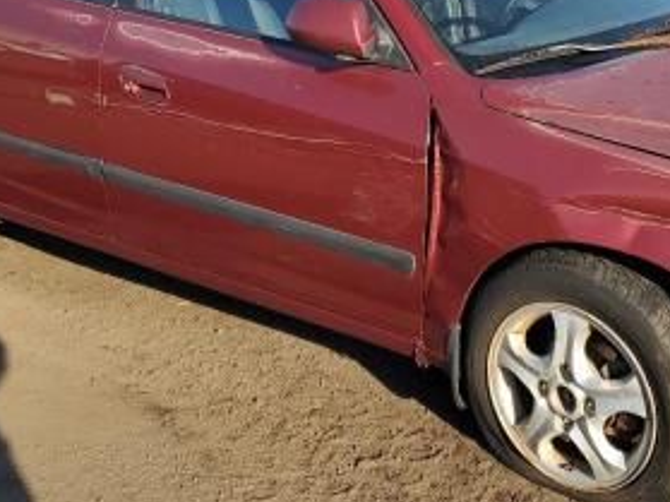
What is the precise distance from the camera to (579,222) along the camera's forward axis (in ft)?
9.26

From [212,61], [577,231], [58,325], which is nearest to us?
[577,231]

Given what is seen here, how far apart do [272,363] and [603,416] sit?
4.20 feet

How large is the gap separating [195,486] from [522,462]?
0.85 meters

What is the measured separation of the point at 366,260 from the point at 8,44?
5.20 feet

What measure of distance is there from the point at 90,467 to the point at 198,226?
0.78 metres

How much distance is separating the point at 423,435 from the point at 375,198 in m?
0.72

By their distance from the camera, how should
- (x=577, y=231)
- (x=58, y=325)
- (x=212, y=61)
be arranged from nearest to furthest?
(x=577, y=231)
(x=212, y=61)
(x=58, y=325)

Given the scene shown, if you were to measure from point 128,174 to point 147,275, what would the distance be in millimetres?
864

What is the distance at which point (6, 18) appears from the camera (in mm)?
4150

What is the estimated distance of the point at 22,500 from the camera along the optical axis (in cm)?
323

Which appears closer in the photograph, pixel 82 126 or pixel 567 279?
pixel 567 279

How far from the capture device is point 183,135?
3.64 m

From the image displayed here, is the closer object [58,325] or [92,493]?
[92,493]

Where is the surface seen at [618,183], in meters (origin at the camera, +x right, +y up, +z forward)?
(0.65, 0.15, 2.77)

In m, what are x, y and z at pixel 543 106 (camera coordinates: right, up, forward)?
(0.51, 0.35, 2.96)

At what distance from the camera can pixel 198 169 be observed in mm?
3639

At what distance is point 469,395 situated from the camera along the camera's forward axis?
3.24 meters

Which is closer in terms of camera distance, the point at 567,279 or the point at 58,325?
the point at 567,279

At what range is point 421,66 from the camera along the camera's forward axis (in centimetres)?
314

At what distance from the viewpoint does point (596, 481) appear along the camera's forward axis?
3043mm

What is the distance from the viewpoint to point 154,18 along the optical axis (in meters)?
3.72

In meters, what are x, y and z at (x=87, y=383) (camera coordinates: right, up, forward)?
(-0.75, -0.40, 3.85)
